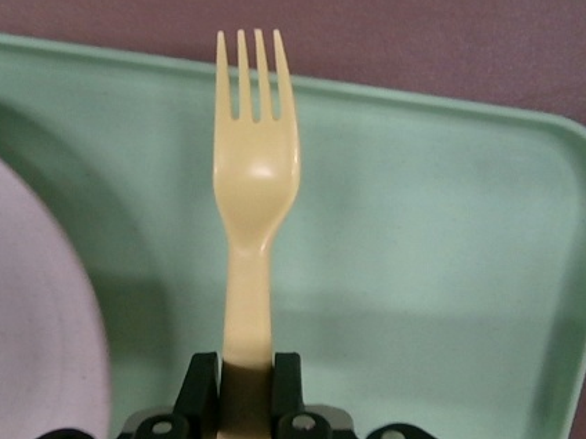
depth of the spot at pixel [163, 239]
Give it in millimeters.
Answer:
193 mm
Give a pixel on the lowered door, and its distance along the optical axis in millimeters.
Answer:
no lowered door in this image
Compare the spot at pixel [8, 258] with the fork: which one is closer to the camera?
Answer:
the fork
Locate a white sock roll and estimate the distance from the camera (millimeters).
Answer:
not in this picture
